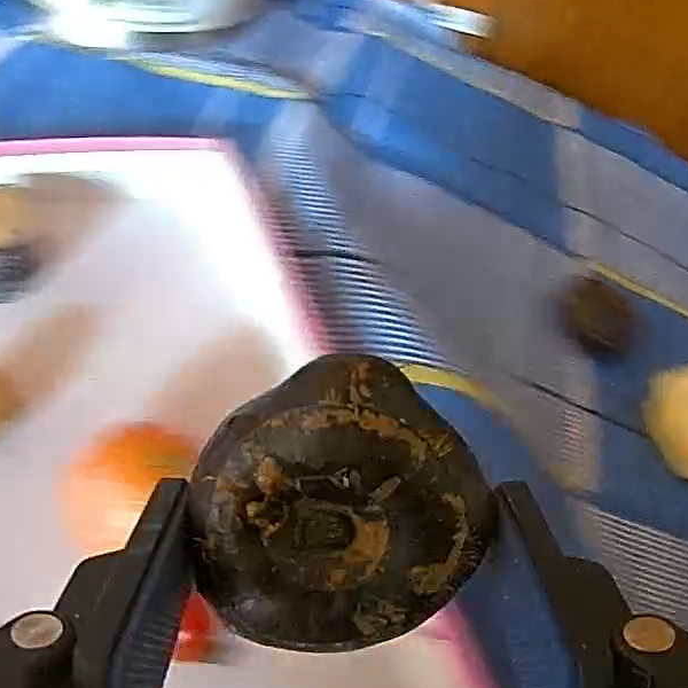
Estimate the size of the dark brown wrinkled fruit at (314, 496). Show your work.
Physical span ≈ 4.3 cm
Edges: (238, 408), (423, 623)
Span in the image = sqrt((423 - 238)^2 + (623 - 408)^2) = 284 px
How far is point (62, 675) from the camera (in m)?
0.067
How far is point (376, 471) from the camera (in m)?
0.096
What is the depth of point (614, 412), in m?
0.305
